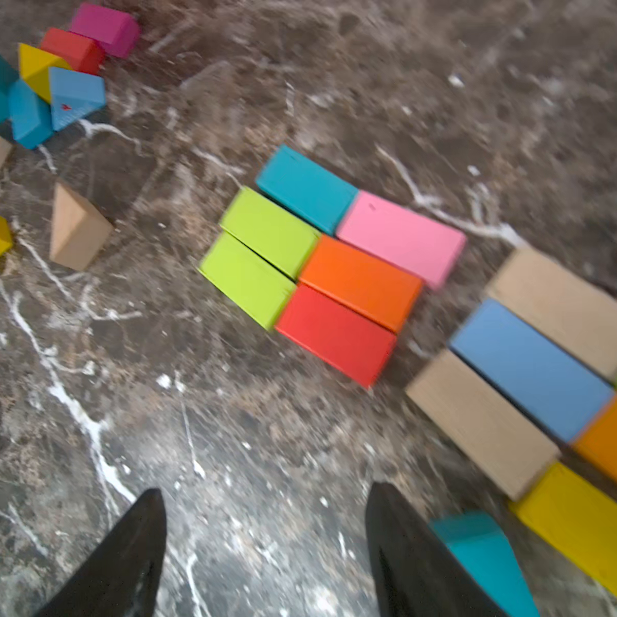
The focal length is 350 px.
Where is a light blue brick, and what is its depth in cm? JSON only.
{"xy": [294, 181], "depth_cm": 21.1}
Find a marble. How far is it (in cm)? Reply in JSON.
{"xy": [34, 393], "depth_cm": 26.0}
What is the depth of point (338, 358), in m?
0.183
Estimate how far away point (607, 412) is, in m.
0.147
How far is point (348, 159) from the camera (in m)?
0.220
